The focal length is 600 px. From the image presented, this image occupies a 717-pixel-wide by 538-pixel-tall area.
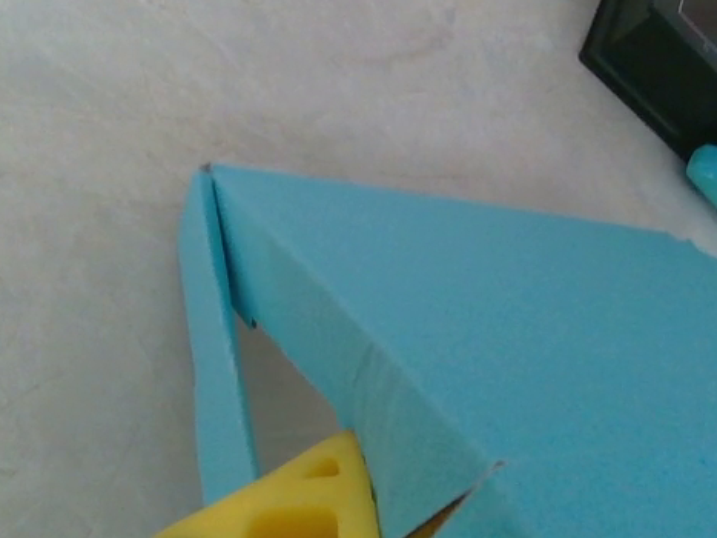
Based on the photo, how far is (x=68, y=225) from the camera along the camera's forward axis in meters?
0.160

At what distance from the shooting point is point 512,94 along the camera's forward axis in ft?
0.852

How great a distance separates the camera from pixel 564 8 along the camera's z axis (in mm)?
299

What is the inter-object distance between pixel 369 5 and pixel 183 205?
117 mm

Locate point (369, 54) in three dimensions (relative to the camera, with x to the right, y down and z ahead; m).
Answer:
(0.004, -0.081, 0.227)

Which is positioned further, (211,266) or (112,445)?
(112,445)

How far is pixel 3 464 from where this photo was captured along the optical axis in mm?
139

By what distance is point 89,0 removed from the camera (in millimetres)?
180

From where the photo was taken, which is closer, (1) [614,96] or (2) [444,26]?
(2) [444,26]

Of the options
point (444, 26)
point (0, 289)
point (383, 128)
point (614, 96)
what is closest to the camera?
point (0, 289)

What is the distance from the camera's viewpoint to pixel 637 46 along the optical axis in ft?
0.908

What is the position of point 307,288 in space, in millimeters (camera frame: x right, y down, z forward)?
(-8, 3, 101)

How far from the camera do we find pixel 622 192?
0.908ft

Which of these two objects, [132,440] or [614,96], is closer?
[132,440]

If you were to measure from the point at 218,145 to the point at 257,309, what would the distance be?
0.082 m

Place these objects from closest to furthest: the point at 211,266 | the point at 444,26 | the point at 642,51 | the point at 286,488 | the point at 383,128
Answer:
the point at 286,488
the point at 211,266
the point at 383,128
the point at 444,26
the point at 642,51

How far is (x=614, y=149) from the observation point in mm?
284

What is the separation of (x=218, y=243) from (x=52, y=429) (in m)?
0.063

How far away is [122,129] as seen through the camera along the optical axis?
174 mm

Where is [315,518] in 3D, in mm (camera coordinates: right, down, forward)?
(-5, 30, 72)

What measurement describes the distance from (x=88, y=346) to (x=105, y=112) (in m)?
0.067

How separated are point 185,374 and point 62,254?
0.145ft

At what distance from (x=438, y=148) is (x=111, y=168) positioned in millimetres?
118
